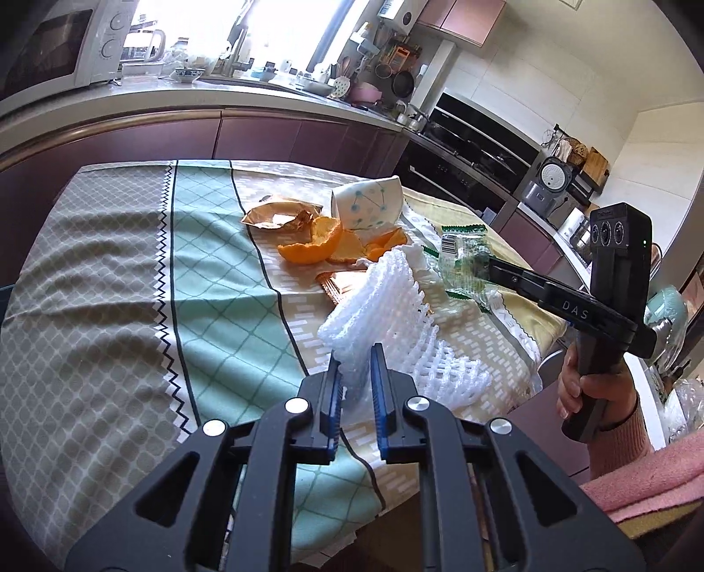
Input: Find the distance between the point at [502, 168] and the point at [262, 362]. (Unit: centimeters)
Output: 192.7 centimeters.
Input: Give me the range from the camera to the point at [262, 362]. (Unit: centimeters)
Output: 16.9 centimeters.
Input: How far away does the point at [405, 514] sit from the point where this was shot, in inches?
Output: 5.3 inches.
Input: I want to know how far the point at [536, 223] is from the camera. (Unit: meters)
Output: 1.427 meters.
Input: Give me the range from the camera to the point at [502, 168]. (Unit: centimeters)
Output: 153.5 centimeters.
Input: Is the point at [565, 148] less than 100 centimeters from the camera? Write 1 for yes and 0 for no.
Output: 0
